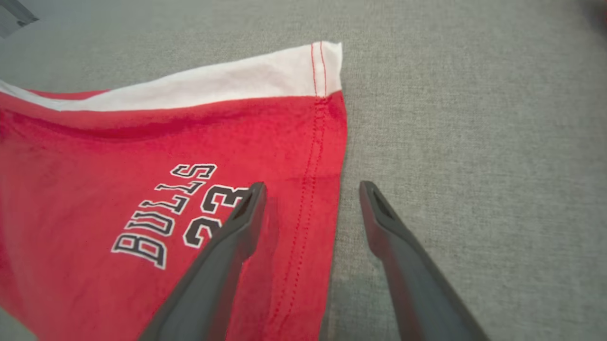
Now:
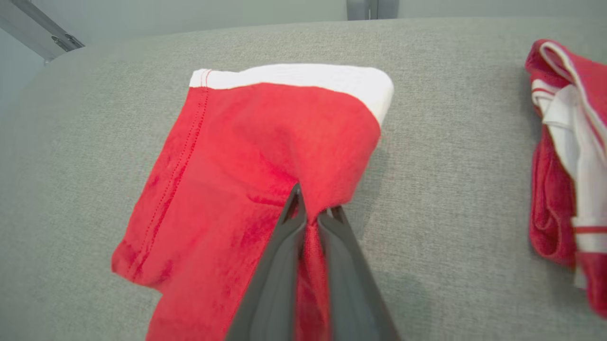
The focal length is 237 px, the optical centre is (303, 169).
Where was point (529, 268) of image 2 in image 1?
out of view
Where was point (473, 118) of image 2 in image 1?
[546, 35]
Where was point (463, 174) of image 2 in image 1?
[557, 86]
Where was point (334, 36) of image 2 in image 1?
out of view
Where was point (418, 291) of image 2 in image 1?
[543, 216]
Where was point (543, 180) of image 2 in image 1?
out of view
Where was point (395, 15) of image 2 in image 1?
out of view
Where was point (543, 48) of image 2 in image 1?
out of view
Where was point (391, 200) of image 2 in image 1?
[482, 116]
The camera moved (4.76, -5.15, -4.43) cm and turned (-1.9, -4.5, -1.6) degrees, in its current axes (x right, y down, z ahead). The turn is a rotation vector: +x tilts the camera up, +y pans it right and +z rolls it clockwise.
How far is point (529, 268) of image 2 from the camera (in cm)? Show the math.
In image 1: out of view, so can't triangulate
Depth ≈ 13.1 cm
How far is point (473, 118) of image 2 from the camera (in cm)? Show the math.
In image 1: (546, 35)
Lens distortion: too large to triangulate
Depth ≈ 17.7 cm
